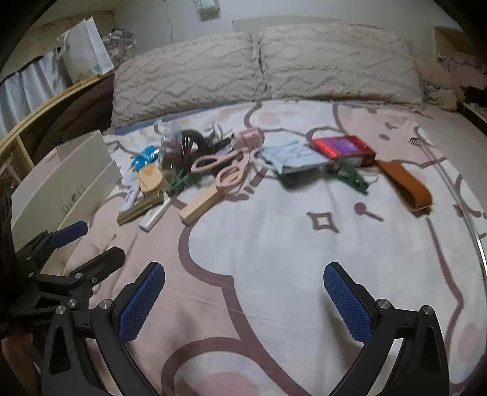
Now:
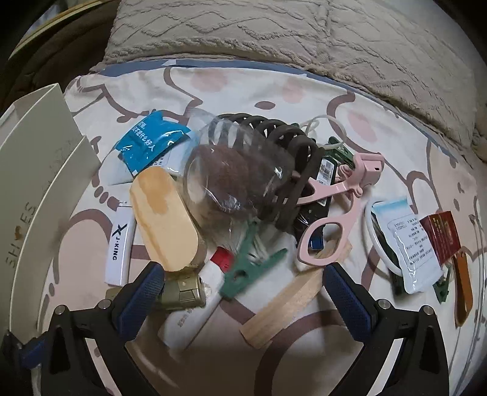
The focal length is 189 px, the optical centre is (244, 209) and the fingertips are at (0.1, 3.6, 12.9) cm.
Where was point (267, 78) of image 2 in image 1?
[209, 115]
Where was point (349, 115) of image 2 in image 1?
[260, 116]
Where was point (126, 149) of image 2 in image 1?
[137, 163]
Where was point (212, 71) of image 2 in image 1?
[180, 120]
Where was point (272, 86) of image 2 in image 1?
[212, 118]
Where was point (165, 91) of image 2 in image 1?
[156, 137]
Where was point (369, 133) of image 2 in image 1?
[275, 120]
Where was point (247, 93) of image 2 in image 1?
[198, 126]
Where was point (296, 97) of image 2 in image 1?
[226, 119]
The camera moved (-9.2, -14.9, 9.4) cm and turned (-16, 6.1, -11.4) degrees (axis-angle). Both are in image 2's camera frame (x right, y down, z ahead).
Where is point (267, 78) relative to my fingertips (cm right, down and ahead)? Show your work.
Same point in image 1: (209, 115)
Lens distortion: too large to triangulate
Depth by eye: about 20.4 cm
Right of the camera: about 2.9 cm
Down from the camera: about -17.4 cm
From the fingertips = (right, down, depth) - fingertips = (2.9, -17.4, 20.4) - (0.1, 3.6, 12.9) = (2.8, -21.0, 7.5) cm
Between the fingers? no
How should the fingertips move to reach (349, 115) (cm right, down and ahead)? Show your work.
Same point in image 1: (260, 116)
Lens distortion: too large to triangulate
Depth by eye: about 19.0 cm
Right of the camera: about 13.3 cm
Down from the camera: about -12.0 cm
From the fingertips = (right, down, depth) - fingertips = (13.3, -12.0, 19.0) - (0.1, 3.6, 12.9) = (13.2, -15.6, 6.1) cm
Between the fingers? no
